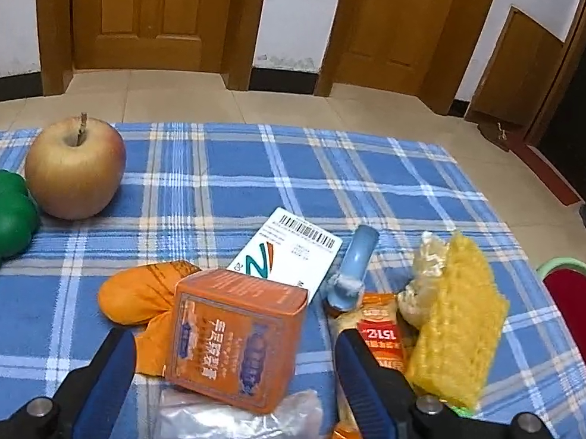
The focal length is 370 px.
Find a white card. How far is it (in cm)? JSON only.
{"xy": [291, 250], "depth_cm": 21.7}
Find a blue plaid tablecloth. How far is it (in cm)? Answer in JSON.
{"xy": [6, 351], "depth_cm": 16.3}
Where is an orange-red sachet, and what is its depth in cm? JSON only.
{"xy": [381, 330], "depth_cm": 18.5}
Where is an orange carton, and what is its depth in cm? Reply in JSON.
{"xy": [238, 339], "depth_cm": 13.4}
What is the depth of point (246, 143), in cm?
32.9
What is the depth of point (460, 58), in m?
1.728
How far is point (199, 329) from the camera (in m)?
0.137
